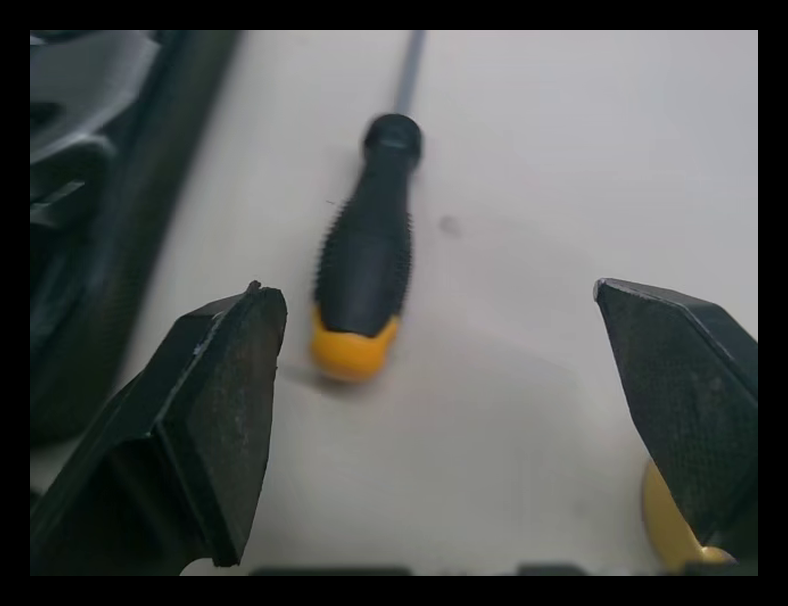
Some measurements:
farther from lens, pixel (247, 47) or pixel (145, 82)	pixel (247, 47)
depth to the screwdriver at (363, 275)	4.3 inches
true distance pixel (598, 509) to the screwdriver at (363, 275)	2.9 inches
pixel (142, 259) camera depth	4.5 inches
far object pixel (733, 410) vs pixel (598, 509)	pixel (598, 509)
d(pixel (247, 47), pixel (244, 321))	5.5 inches
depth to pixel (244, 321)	2.9 inches
